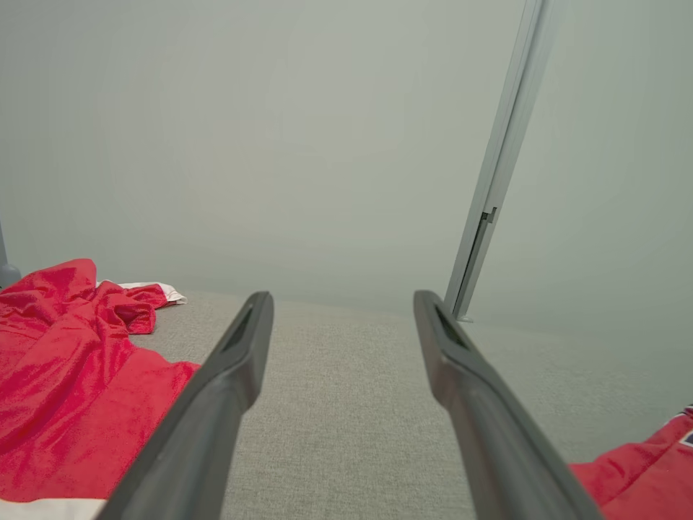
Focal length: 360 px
### Who is nearer to the camera, the spot at column 524, row 154 or the spot at column 457, row 375?
The spot at column 457, row 375.

### Figure out whether the spot at column 203, row 295 or the spot at column 221, row 276 is nearer the camera.
The spot at column 203, row 295.

### What is the distance between the camera and the spot at column 114, row 269? Report lengths in centimeters.
75 centimeters.

### Depth of the spot at column 474, row 436 from the viewer? Report lengths in centimeters.
6 centimeters.

### If I'm looking through this camera, how far away is the spot at column 112, row 161? Report lengths in centimeters.
67 centimeters.

